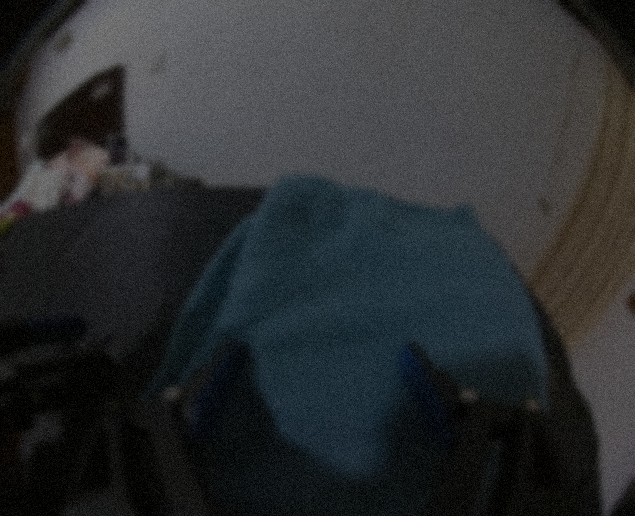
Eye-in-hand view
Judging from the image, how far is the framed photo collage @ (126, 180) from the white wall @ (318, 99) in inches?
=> 26.7
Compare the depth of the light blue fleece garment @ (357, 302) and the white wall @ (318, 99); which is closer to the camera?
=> light blue fleece garment
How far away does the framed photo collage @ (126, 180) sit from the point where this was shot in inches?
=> 22.6
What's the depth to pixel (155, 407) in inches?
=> 2.3
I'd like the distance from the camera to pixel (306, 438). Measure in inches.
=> 3.3
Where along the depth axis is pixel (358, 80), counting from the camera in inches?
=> 20.9
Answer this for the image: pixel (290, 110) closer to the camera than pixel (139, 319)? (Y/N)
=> N
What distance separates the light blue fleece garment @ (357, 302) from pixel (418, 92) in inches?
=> 28.2
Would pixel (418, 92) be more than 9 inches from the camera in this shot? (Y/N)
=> Y
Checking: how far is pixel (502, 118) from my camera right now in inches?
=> 18.7
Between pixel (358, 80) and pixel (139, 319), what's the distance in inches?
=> 29.7
